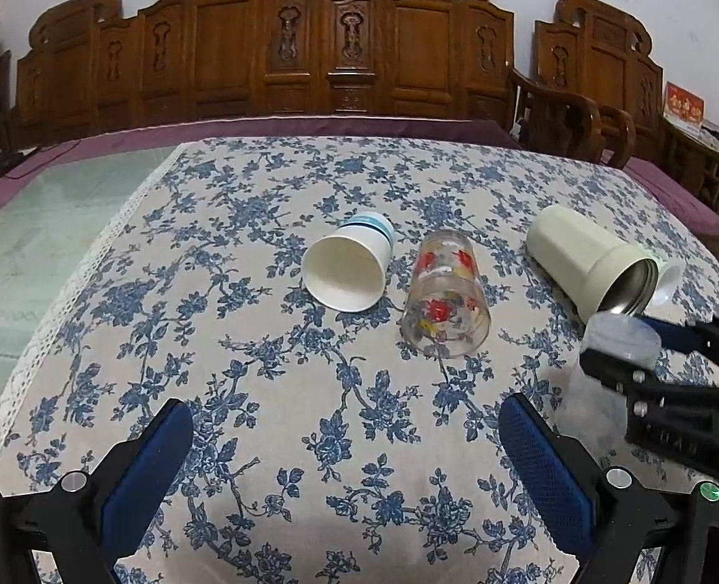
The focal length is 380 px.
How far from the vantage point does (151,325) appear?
297mm

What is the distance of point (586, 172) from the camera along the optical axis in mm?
673

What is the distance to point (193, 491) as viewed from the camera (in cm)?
19.6

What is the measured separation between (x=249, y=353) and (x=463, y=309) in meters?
0.172

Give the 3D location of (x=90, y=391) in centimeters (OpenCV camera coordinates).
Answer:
(-21.2, 7.9, 23.9)

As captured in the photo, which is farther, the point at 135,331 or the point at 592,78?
the point at 592,78

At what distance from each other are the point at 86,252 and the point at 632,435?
539mm

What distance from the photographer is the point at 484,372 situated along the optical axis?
11.14 inches

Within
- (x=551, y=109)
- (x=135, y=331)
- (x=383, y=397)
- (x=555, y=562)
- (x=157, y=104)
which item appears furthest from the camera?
(x=157, y=104)

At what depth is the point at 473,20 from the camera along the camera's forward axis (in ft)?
3.539

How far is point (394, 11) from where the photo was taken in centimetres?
106.8

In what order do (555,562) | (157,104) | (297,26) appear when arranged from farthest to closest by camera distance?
(157,104) → (297,26) → (555,562)

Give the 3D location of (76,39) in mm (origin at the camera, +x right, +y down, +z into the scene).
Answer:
(-1148, -1042, 966)

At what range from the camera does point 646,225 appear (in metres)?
0.520

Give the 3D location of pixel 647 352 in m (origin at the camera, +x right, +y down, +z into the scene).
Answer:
(0.168, 0.035, 0.173)

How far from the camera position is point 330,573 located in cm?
16.8

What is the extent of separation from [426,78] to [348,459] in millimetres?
1313

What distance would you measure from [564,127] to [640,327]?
0.911 metres

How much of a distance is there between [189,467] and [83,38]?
1.703 m

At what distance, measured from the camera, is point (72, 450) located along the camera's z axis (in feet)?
0.650

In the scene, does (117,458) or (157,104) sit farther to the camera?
(157,104)

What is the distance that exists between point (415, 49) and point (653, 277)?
1.198 m

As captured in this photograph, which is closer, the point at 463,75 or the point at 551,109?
the point at 551,109
